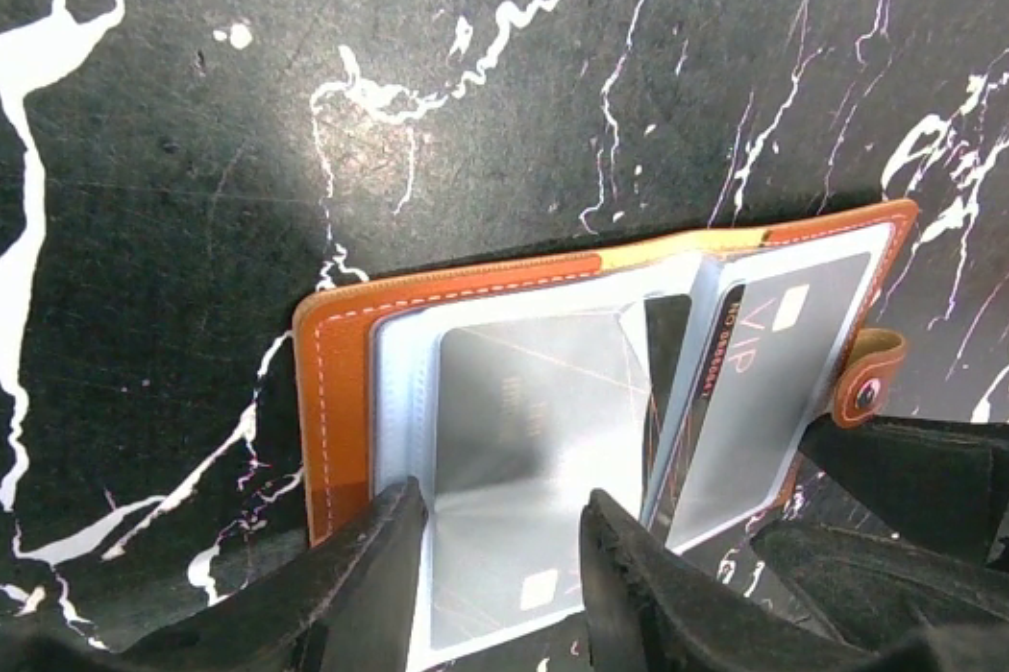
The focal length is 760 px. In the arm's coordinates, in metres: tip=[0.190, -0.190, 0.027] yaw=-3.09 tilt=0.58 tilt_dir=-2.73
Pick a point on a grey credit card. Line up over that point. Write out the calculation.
Grey credit card: at (546, 394)
Where the gripper would land: (478, 479)
Gap right in the picture ≈ 0.016 m
Gap up in the picture ≈ 0.015 m
Picture right, in the arm's axes = (cos(yaw), sin(yaw)) = (cos(-3.09), sin(-3.09)) = (-0.999, -0.052)
Picture up, in the arm's axes = (-sin(yaw), cos(yaw)) = (0.052, -0.999)
Move = gap right × picture right + gap up × picture up = 0.016 × (-0.999, -0.052) + 0.015 × (0.052, -0.999) = (-0.015, -0.016) m
Target = tip + move = (0.190, -0.190) + (-0.015, -0.016) = (0.175, -0.206) m
Distance to move = √((-0.015)² + (-0.016)²) = 0.022 m
Lined up before moving (within 0.02 m)? 0.022 ≥ 0.02, so no
